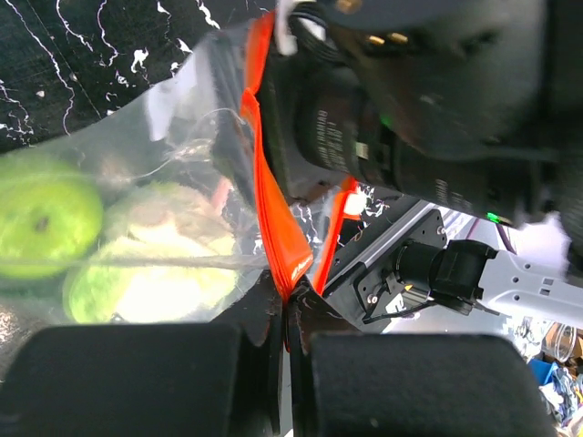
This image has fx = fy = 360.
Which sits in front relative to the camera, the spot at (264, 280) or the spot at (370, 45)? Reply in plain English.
When the spot at (264, 280) and the spot at (370, 45) are compared by distance to the camera, the closer is the spot at (370, 45).
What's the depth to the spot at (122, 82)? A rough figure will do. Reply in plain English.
The spot at (122, 82) appears at a camera distance of 30cm.
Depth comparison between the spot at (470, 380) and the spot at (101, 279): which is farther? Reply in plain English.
Of the pair the spot at (470, 380) and the spot at (101, 279), the one farther out is the spot at (101, 279).
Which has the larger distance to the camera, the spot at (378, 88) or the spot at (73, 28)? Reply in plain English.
Between the spot at (378, 88) and the spot at (73, 28), the object deeper in the scene is the spot at (73, 28).
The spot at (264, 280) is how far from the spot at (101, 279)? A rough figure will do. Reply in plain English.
The distance from the spot at (101, 279) to the spot at (264, 280) is 25cm.
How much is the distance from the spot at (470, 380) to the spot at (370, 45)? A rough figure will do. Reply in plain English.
The actual distance between the spot at (470, 380) and the spot at (370, 45) is close to 7cm.
